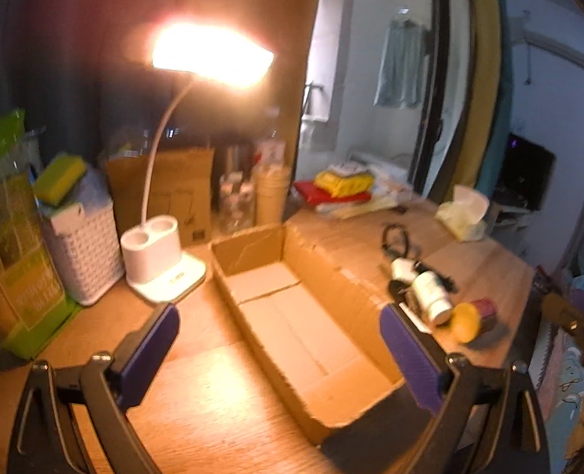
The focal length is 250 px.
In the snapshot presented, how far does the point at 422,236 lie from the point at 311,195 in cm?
27.4

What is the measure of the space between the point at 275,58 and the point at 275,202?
29.6 cm

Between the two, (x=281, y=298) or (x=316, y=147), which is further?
(x=316, y=147)

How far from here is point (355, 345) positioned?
0.274m

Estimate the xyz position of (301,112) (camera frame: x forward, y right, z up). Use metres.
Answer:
(0.496, 0.023, 0.268)

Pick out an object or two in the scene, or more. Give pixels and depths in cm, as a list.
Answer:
- open corrugated cardboard box (303, 320): 30.2 cm

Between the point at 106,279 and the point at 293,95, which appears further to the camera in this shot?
the point at 293,95

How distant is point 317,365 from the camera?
0.248 meters

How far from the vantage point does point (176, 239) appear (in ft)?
1.085

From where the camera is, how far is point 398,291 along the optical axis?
0.342 m

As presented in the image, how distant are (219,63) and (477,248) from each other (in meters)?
0.644

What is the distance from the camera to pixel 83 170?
0.211 meters

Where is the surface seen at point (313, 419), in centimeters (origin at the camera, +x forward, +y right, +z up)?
(15.1, 1.8, -13.6)

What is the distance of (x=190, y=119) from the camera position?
1.313ft

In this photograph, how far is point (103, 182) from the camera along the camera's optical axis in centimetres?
28.3

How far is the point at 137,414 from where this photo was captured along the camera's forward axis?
6.33 inches

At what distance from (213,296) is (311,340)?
0.465ft

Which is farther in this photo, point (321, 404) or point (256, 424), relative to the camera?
point (321, 404)
